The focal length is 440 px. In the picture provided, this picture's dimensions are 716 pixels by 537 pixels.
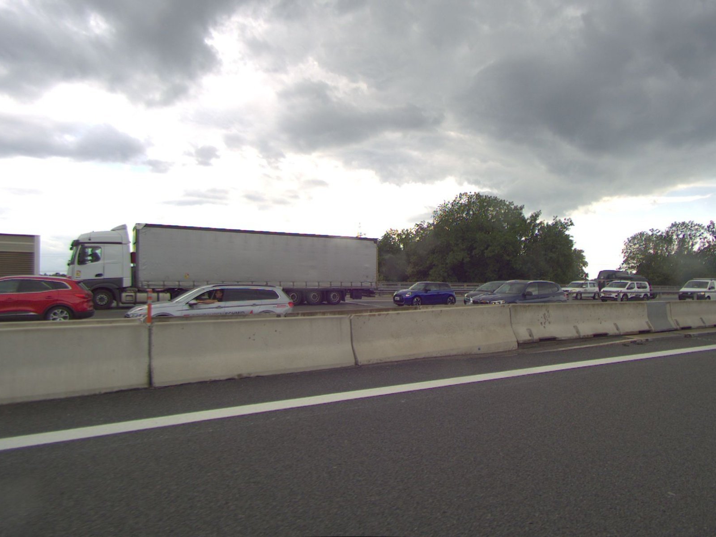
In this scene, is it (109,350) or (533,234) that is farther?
(533,234)

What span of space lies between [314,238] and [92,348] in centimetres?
2041

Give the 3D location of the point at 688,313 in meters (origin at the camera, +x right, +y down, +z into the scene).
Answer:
(10.17, 1.33, 13.55)

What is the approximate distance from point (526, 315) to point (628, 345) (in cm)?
218

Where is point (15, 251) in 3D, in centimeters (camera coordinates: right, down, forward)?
(-2079, -97, 2674)

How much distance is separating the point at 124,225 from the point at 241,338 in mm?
17561

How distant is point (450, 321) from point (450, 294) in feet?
59.7

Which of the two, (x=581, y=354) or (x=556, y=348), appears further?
(x=556, y=348)

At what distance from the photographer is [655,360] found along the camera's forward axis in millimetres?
7953

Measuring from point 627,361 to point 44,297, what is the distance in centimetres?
1545

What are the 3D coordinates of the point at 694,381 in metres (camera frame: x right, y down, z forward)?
(4.89, 1.58, 6.40)

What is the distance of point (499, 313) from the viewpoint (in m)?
9.43

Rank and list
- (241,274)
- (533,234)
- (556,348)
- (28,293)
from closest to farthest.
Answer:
(556,348), (28,293), (241,274), (533,234)

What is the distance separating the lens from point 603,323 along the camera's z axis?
11.2 m

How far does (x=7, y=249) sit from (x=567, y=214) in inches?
2993

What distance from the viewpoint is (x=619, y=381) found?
6.34 meters

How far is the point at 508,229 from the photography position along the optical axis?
7371cm

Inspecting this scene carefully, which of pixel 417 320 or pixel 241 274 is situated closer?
pixel 417 320

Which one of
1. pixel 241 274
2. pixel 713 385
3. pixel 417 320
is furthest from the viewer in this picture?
pixel 241 274

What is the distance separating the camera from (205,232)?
22673 millimetres

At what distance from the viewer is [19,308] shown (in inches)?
516

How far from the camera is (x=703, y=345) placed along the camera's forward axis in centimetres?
979

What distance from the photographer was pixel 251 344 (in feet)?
21.5
